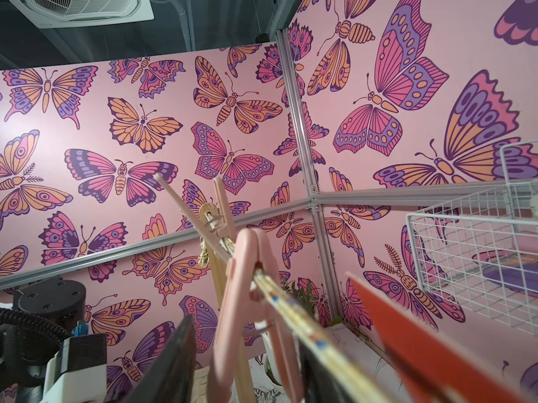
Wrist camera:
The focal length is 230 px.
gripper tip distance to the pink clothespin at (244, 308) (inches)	0.9
